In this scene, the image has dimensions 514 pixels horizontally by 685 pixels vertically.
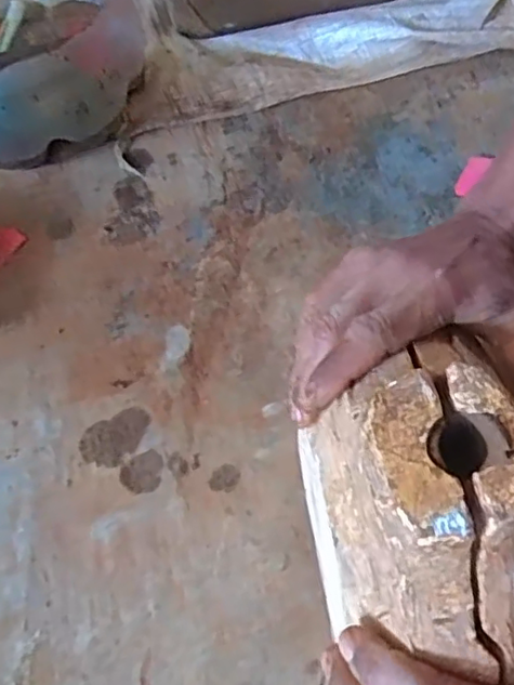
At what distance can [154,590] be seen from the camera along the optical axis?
19.38 inches

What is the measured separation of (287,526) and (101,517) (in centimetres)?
14.3

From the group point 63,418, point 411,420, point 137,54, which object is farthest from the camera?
point 137,54

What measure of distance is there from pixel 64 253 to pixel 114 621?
1.074ft

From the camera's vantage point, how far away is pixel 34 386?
0.575 m

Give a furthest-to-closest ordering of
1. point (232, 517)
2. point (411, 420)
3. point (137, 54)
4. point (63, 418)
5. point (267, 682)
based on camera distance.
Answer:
1. point (137, 54)
2. point (63, 418)
3. point (232, 517)
4. point (267, 682)
5. point (411, 420)

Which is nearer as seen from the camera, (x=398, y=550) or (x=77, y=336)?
(x=398, y=550)

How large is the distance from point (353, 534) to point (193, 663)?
250 mm

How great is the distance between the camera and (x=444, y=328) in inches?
12.52

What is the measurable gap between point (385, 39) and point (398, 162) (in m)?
0.153

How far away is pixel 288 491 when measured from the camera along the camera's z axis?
50.5 centimetres

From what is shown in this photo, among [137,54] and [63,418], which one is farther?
[137,54]

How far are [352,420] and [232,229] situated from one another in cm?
36.4

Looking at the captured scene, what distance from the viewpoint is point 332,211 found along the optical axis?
60.9 centimetres

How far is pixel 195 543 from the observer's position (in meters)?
0.502

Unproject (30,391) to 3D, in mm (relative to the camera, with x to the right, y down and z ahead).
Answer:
(-185, 38, 573)

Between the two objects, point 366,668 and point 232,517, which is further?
point 232,517

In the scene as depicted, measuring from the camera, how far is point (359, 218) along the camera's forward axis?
60.0cm

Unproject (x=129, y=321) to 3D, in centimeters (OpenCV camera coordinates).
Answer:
(-10.9, -2.0, 58.9)

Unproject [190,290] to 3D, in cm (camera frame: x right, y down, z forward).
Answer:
(-5.6, -4.9, 59.2)

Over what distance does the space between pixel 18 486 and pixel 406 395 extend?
0.386 m

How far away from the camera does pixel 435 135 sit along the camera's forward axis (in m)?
0.625

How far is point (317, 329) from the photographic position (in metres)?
0.330
